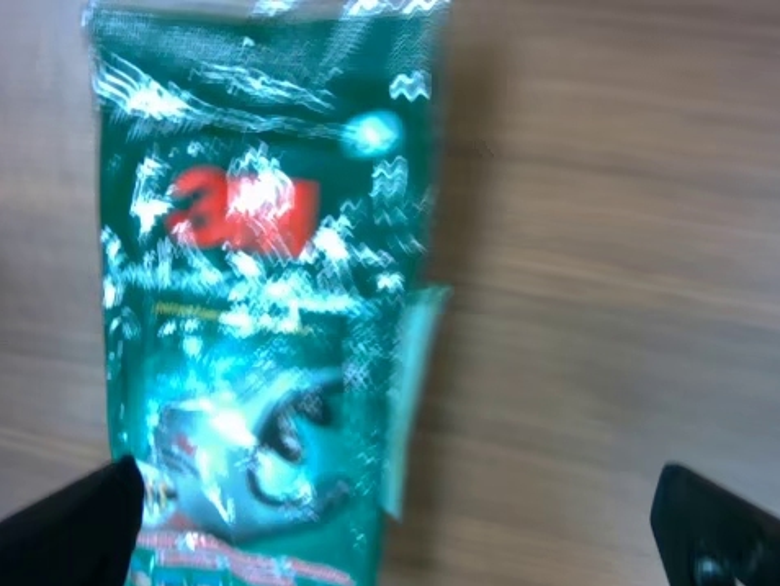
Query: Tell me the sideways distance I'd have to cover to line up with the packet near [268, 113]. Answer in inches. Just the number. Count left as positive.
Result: 1.9
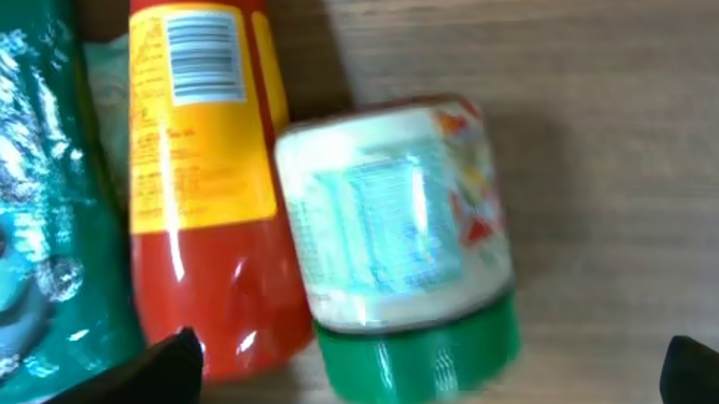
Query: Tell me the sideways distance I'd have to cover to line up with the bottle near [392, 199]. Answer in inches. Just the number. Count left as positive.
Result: 0.4
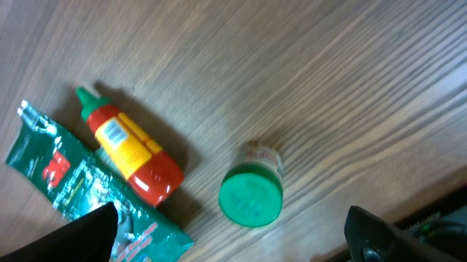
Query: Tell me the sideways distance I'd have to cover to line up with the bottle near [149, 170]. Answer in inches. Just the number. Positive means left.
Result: 3.9
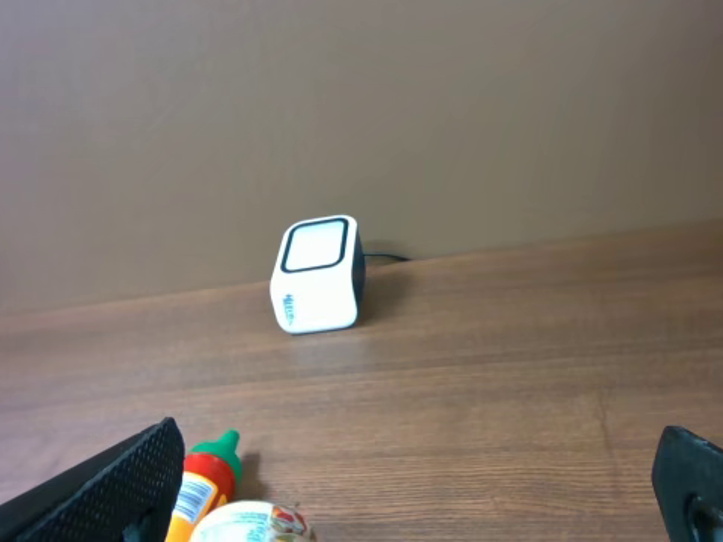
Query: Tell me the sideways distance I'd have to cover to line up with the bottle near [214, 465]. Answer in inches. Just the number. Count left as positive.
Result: 5.2
